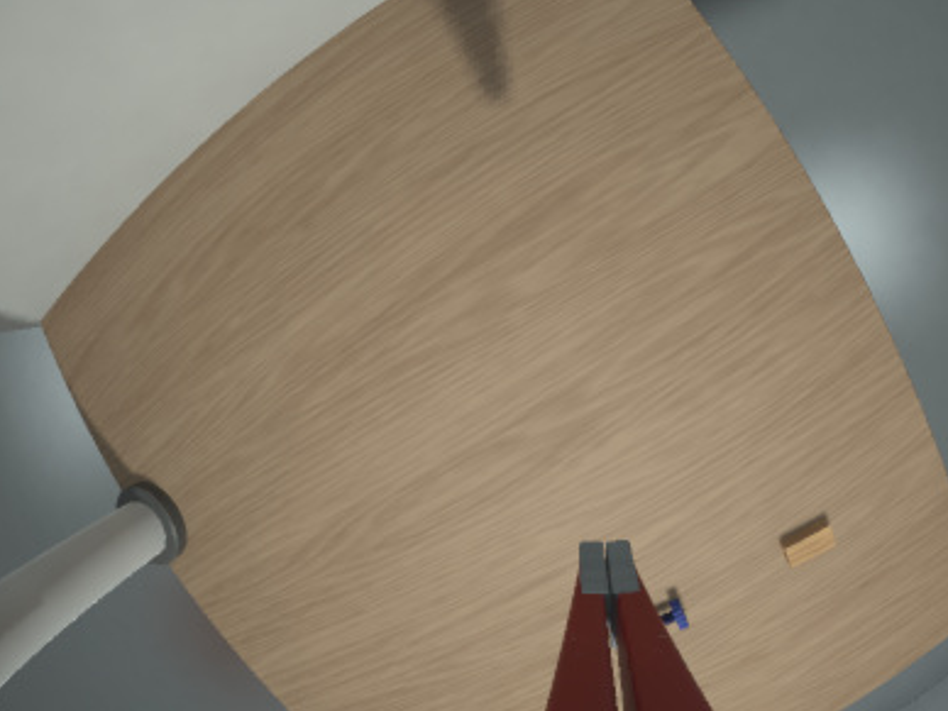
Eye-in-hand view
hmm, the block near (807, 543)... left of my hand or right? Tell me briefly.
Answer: Right for the block near (807, 543).
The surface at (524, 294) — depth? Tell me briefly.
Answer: About 43.3 cm from the camera.
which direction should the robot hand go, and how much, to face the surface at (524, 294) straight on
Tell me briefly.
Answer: Just 4.5 cm left and 6.5 cm up.
